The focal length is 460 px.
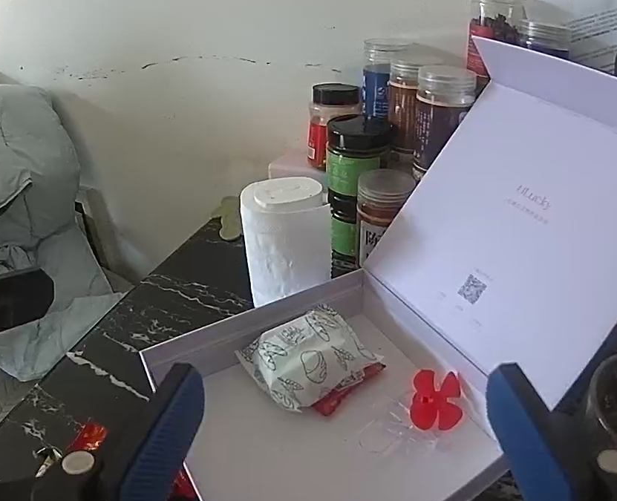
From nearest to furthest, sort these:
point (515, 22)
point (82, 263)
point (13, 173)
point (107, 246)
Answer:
1. point (515, 22)
2. point (13, 173)
3. point (82, 263)
4. point (107, 246)

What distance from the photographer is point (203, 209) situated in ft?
2.675

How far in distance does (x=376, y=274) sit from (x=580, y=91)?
246 mm

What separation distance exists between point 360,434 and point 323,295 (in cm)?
13.6

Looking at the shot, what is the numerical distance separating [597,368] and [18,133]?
39.11 inches

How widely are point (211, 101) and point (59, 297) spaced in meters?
0.506

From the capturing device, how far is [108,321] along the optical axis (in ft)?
1.527

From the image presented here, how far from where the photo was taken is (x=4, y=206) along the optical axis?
2.273 feet

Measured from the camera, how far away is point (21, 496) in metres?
0.065

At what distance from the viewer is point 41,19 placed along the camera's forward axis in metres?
0.752

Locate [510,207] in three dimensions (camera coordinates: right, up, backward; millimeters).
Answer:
(164, 35, -345)

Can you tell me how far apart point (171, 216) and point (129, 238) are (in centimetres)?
17.1

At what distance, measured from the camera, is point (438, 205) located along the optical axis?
1.298 ft

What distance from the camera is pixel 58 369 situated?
0.406 m

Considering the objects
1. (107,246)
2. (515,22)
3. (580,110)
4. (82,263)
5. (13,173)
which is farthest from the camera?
(107,246)

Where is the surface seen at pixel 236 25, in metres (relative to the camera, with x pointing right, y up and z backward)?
(-0.109, 0.325, -0.601)

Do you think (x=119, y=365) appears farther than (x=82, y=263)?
No

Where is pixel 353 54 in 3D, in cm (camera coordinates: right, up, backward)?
(5.6, 25.5, -55.5)

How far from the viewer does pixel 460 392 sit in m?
0.346

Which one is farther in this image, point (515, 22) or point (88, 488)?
point (515, 22)

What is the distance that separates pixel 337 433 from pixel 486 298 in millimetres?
160

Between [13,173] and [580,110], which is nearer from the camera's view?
[580,110]

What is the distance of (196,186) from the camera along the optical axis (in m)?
0.793
